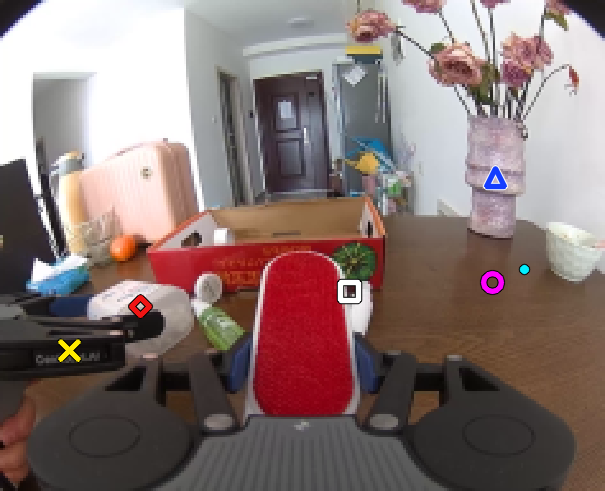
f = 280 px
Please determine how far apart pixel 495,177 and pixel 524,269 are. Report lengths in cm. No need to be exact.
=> 18 centimeters
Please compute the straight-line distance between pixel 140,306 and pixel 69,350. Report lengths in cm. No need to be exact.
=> 9 centimeters
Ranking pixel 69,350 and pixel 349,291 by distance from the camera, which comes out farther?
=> pixel 349,291
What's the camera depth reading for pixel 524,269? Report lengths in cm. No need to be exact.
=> 35 centimeters
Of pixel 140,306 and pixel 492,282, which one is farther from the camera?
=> pixel 492,282
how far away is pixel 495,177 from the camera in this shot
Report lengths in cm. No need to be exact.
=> 42 centimeters
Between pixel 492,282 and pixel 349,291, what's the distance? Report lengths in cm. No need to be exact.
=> 21 centimeters
